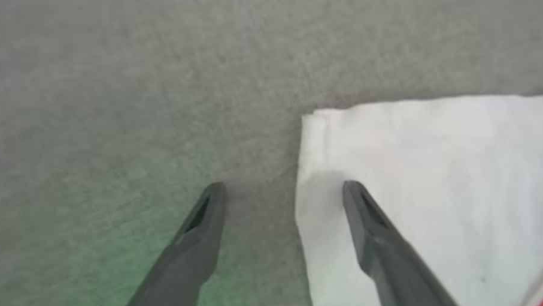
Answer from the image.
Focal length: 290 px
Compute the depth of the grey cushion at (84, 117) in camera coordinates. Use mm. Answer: 132
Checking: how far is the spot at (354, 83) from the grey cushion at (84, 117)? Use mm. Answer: 126
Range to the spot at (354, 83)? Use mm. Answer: 144
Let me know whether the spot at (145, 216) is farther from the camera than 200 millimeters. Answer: no
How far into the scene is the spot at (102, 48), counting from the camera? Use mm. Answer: 137
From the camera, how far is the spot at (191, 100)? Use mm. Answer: 139
